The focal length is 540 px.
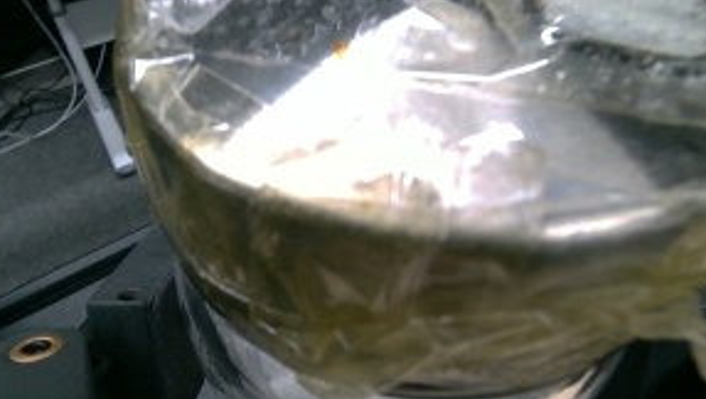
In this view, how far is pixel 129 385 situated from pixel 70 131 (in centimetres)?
201.8

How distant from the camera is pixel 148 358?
0.071m

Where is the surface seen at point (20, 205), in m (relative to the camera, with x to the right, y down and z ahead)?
(-1.008, 0.019, 1.580)

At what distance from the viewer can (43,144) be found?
1.790 metres

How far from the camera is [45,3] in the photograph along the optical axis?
1773 mm

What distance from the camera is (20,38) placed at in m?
1.863

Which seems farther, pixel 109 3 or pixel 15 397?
pixel 109 3

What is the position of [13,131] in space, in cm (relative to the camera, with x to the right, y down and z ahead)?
(-119.5, -23.8, 183.8)

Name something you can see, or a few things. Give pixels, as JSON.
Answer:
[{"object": "metal lid", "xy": [453, 116]}]

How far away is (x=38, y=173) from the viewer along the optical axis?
1.681 m

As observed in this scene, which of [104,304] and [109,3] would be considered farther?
[109,3]

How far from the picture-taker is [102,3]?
177.7 cm

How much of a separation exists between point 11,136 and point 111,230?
26.56 inches

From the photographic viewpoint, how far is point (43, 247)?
145.7 centimetres

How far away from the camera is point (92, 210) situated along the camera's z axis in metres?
1.555

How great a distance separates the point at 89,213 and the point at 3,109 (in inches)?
29.17

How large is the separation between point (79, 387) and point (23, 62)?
2.266 m
